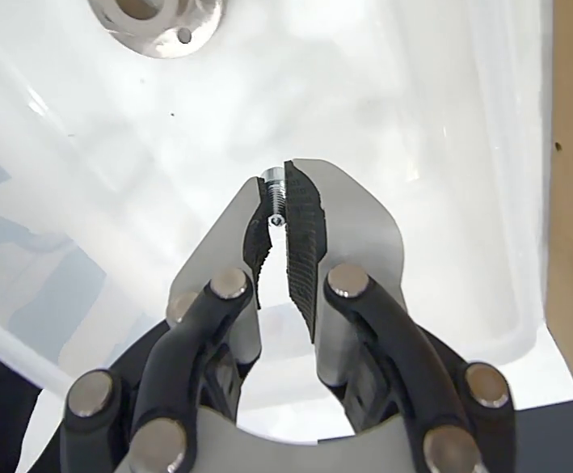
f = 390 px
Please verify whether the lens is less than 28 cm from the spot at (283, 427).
No.
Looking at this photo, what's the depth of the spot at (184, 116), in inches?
7.5 in.
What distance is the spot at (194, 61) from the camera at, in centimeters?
17.1 cm.
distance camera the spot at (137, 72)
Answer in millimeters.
176 mm.
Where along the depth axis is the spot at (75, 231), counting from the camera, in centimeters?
24.9 cm.
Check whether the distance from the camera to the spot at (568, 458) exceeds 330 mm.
Yes.
